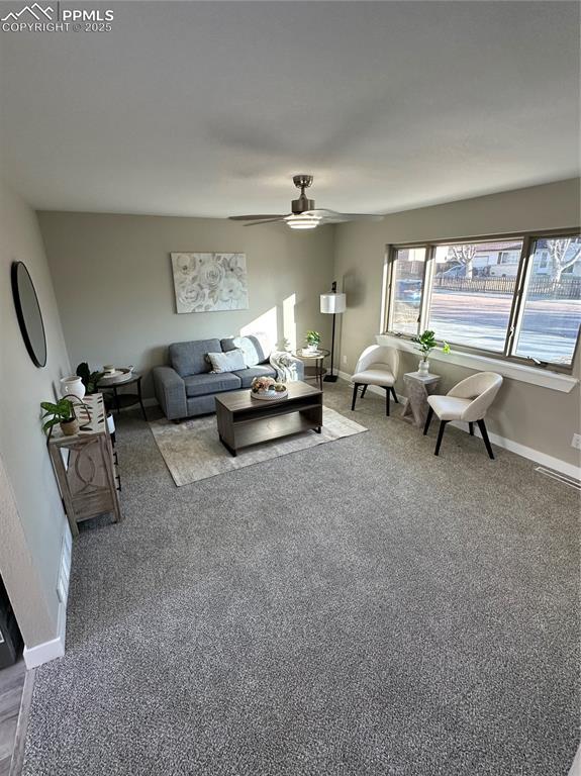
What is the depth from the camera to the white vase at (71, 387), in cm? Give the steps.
Opposite edges: (60, 389), (85, 389)
True size across the view ≈ 20.3 cm
Size in pixels = 85 − 60 = 25 px
Focal length ≈ 350 px
Distance = focal length × true size / size in pixels = 350 × 20.3 / 25 = 284.2 cm
